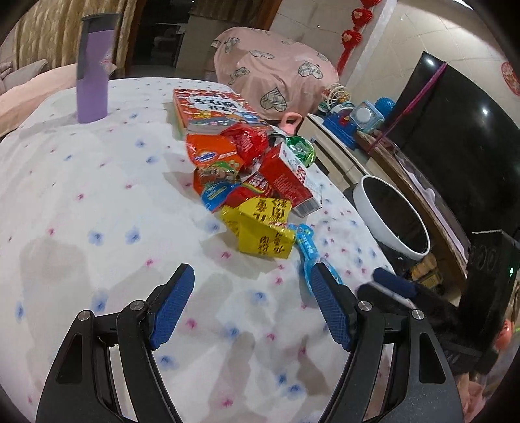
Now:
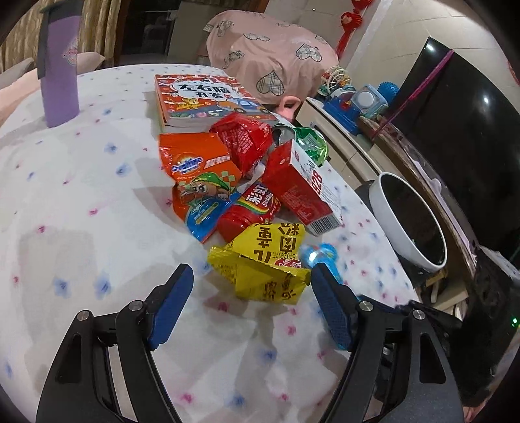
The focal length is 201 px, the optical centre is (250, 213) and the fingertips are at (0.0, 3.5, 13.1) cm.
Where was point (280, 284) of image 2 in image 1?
[272, 240]
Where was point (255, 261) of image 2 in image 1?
[254, 220]
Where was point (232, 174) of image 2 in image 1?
[237, 162]
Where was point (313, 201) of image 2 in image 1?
[297, 187]
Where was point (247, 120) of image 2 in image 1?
[249, 128]
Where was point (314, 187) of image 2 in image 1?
[298, 177]
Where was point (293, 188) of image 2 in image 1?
[282, 176]
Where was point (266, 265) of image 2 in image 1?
[261, 224]
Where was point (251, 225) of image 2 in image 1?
[251, 197]
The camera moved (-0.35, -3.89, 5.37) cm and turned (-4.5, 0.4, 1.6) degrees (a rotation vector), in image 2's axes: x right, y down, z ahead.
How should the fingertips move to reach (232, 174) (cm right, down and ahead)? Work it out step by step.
In image 1: (237, 162)
Lens distortion: small
Without the rotation = (237, 162) rotated by (4.5, -0.4, -1.6) degrees = (234, 145)
Disparity in y = 145 - 174 = -29 px
Pixels from centre = 145 - 213 = -68 px
Depth = (focal length * move down - pixels from centre * move ahead) / disparity = (201 * (-3.89) - (-68) * 5.37) / (-29) = (-781.89 - (-365.16)) / (-29) = -416.73 / (-29) = 14.4 cm
Right of the camera = (x - centre x) * depth / focal length = (232 - 250) * 14.4 / 201 = -1.3 cm
Down from the camera = (y - centre y) * depth / focal length = (174 - 213) * 14.4 / 201 = -2.8 cm
From the fingertips = (right, down, depth) - fingertips = (-1.3, -2.8, 14.4) - (0.0, 3.5, 13.1) = (-1.3, -6.3, 1.3) cm
If I closed now, would that point be between the fingertips? no
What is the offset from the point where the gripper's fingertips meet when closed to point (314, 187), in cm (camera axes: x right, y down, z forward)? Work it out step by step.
In image 1: (298, 177)
Lens distortion: small
Without the rotation = (298, 177) rotated by (4.5, -0.4, -1.6) degrees = (296, 159)
Disparity in y = 159 - 187 = -28 px
Pixels from centre = 159 - 213 = -54 px
Depth = (focal length * move down - pixels from centre * move ahead) / disparity = (201 * (-3.89) - (-54) * 5.37) / (-28) = (-781.89 - (-289.98)) / (-28) = -491.91 / (-28) = 17.6 cm
Right of the camera ~ 5.9 cm
Down from the camera ~ -2.4 cm
From the fingertips = (right, down, depth) - fingertips = (5.9, -2.4, 17.6) - (0.0, 3.5, 13.1) = (5.9, -5.9, 4.5) cm
If I closed now, would that point be between the fingertips? no
